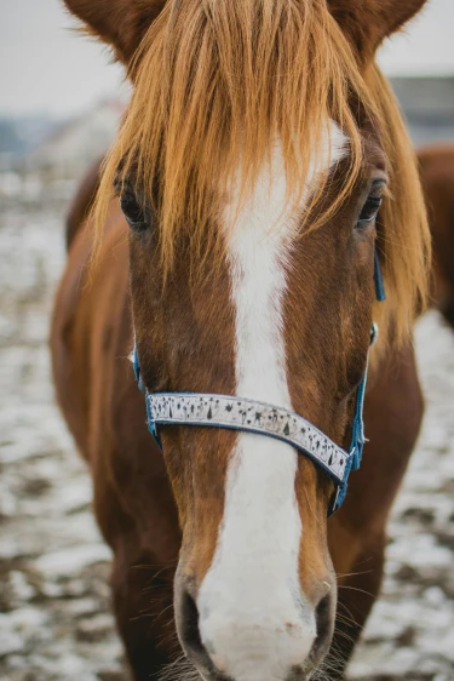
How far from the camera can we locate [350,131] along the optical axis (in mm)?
1168

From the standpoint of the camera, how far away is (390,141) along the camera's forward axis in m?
1.54

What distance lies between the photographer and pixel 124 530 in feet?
5.81

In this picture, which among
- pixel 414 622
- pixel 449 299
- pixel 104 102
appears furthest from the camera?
pixel 104 102

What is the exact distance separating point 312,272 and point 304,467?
1.07 feet

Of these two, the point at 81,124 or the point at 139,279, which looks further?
the point at 81,124

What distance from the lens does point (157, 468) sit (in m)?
1.62

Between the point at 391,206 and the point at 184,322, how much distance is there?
71 centimetres

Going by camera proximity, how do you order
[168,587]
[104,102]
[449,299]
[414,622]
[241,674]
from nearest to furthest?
[241,674] → [168,587] → [414,622] → [449,299] → [104,102]

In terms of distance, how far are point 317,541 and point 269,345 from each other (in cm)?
32

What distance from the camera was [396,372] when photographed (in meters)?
1.87

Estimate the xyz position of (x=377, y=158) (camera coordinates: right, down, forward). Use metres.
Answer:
(0.30, -0.36, 1.22)

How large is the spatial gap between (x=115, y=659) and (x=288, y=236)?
2341 millimetres

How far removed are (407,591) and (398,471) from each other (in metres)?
1.62

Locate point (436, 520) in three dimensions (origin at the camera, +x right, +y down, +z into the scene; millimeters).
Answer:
(1228, 1048, 3732)

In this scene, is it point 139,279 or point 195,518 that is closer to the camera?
point 195,518

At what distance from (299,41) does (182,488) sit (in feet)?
2.91

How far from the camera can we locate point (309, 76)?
1.18 m

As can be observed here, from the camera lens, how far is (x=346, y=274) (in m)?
1.15

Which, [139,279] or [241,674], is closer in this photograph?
[241,674]

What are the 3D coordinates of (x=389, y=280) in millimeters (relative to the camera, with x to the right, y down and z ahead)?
(415, -153, 1585)

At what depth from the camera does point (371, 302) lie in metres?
1.27

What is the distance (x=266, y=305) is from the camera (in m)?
1.02
